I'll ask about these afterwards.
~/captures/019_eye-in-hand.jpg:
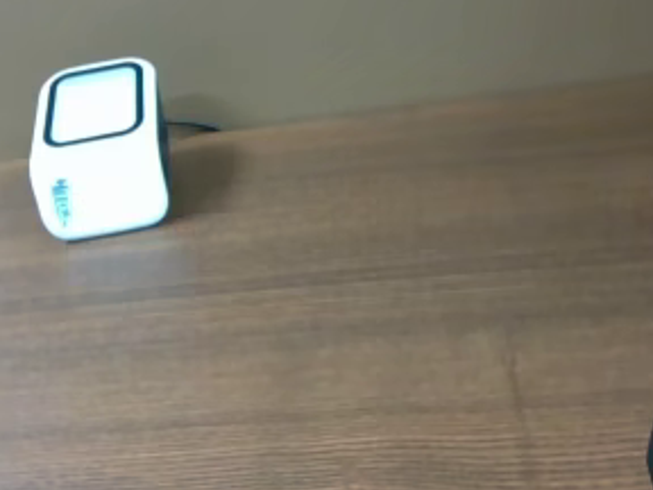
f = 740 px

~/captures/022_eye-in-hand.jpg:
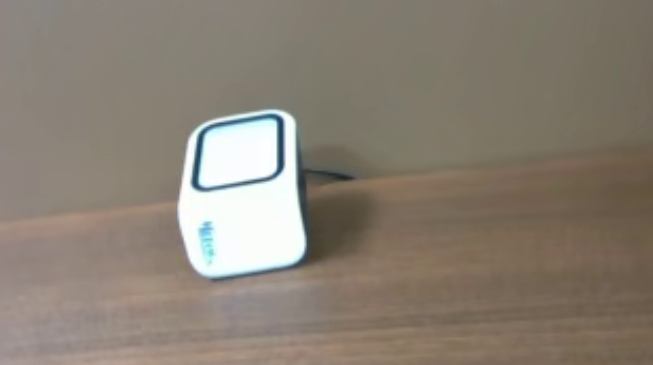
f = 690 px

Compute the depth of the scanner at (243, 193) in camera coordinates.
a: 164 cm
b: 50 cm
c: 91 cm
b
